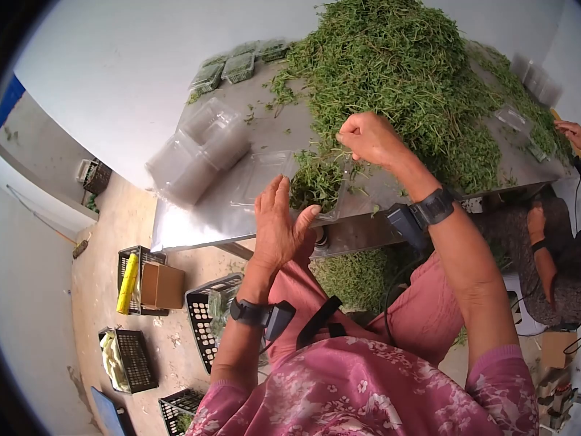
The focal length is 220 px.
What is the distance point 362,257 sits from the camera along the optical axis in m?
1.090

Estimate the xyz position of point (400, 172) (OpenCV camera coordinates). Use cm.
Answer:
(13.4, -5.7, 24.7)

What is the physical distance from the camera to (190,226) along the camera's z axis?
0.483m

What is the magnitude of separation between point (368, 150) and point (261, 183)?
0.269 meters

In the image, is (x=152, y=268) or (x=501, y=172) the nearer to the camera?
(x=501, y=172)

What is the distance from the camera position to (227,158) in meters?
0.475

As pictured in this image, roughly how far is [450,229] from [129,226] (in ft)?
7.827

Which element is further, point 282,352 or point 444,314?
point 282,352

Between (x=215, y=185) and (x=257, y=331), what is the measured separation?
0.339 m

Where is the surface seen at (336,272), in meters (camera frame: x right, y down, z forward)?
(0.235, 0.283, 1.112)

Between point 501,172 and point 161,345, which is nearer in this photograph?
point 501,172

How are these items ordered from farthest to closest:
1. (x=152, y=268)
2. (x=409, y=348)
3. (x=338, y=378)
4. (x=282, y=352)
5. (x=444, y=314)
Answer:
(x=152, y=268), (x=282, y=352), (x=409, y=348), (x=444, y=314), (x=338, y=378)

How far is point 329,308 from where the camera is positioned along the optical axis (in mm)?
481

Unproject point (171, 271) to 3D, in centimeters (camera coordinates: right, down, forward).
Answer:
(-76.3, 32.5, 125.0)

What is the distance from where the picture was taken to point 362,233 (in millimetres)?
1000

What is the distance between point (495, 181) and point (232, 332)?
0.614 m

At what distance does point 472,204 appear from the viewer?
897mm

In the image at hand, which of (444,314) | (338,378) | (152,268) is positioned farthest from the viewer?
(152,268)

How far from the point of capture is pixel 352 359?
256mm

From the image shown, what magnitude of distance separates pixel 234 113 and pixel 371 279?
3.086ft

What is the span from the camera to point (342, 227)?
101.1cm

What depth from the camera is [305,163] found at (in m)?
0.413

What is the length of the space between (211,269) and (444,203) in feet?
4.371
